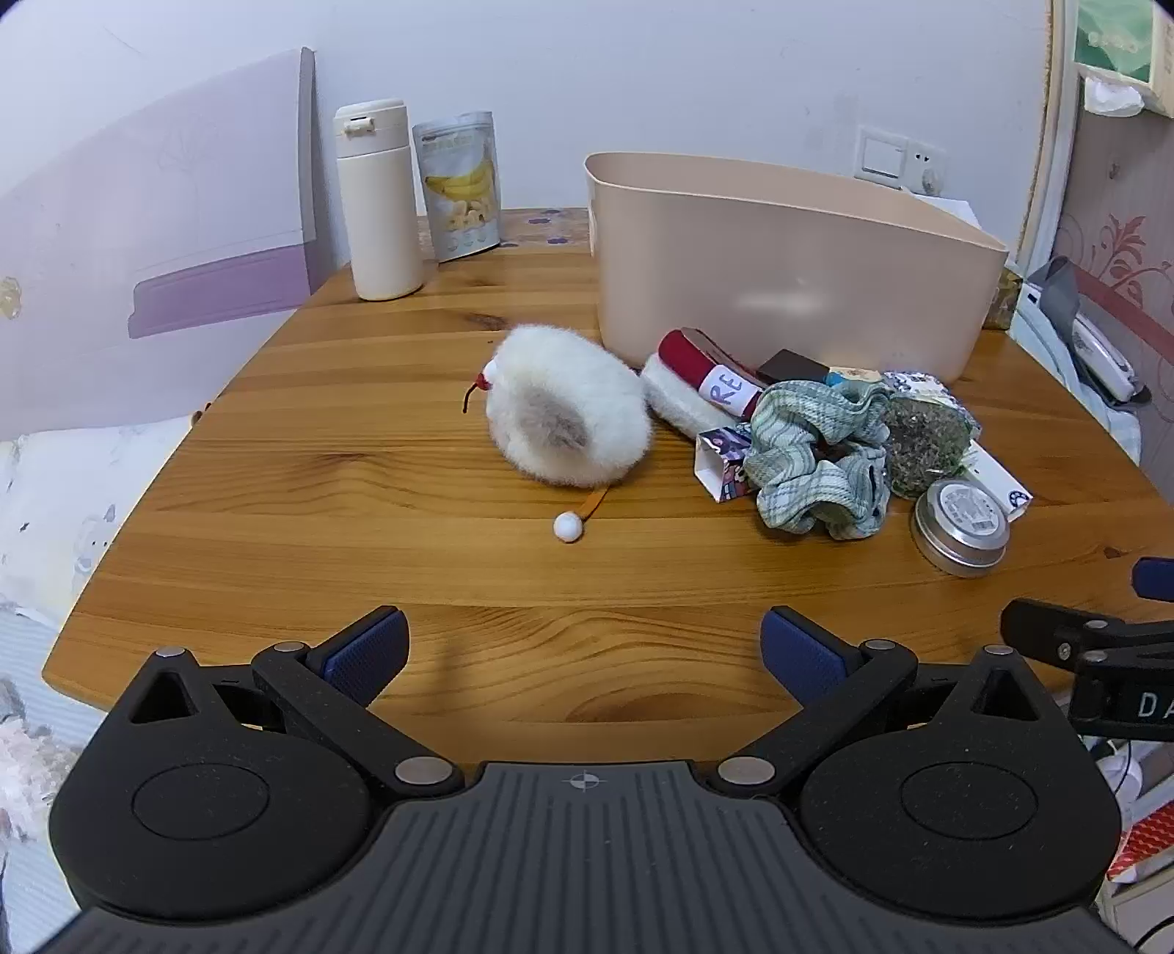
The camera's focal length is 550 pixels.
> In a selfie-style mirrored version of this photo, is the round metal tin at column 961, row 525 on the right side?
no
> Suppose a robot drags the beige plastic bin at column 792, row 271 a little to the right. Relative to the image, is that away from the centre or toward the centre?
away from the centre
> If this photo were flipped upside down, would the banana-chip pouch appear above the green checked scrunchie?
no
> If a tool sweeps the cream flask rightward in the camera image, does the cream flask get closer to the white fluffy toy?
yes
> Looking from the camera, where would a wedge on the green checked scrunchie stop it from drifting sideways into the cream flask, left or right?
left
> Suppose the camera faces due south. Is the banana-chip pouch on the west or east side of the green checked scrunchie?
east
